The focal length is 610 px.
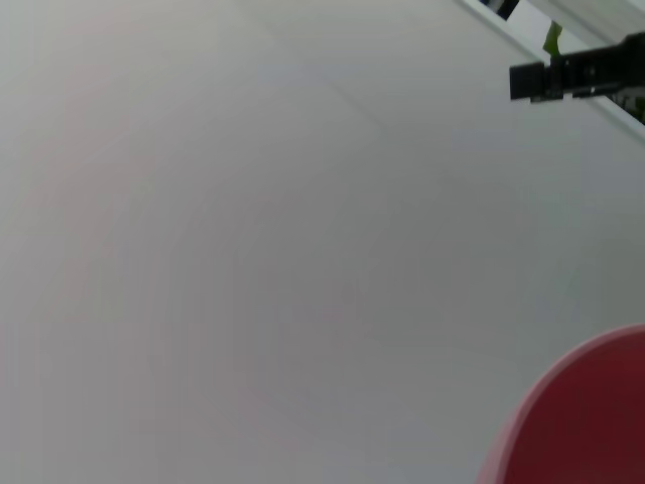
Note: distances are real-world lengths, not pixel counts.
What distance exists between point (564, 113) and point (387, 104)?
29.0cm

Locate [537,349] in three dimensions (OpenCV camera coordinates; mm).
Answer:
(243, 115, 679)

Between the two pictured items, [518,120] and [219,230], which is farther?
[518,120]

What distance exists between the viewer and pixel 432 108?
0.83 meters

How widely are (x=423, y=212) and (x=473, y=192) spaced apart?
8.5 centimetres

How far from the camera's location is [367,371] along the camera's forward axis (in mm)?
606

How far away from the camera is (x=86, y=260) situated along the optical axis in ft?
1.94

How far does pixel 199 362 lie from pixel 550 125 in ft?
2.03

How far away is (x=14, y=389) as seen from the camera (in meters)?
0.52

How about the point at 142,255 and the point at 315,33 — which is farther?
the point at 315,33

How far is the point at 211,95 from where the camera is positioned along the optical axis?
2.423ft

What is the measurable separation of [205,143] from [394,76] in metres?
0.30

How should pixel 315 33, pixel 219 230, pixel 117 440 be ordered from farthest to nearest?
pixel 315 33, pixel 219 230, pixel 117 440

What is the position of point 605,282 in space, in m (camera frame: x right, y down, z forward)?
(0.362, 0.048, 0.775)

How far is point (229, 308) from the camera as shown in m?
0.60

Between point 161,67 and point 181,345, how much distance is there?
1.165ft

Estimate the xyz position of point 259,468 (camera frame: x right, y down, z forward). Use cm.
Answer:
(-4.8, 19.3, 53.2)

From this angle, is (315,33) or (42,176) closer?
(42,176)

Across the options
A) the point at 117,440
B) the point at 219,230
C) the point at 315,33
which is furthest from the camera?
the point at 315,33

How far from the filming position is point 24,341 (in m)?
0.54

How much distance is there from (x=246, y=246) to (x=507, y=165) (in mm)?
384

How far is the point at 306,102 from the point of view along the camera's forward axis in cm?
77.5

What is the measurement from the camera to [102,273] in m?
0.59
